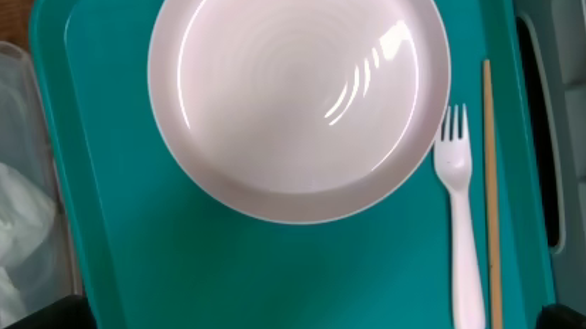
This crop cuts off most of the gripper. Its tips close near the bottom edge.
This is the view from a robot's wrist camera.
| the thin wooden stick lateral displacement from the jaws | Right by 0.12 m. |
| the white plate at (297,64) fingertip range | 0.23 m. |
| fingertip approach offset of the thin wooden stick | 0.19 m. |
